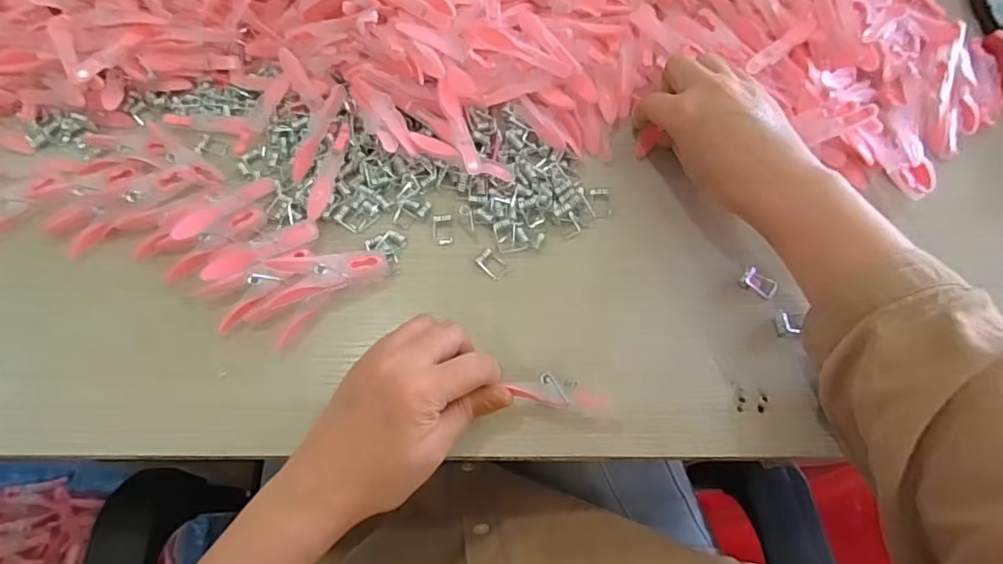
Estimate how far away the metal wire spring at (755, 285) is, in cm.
36.9
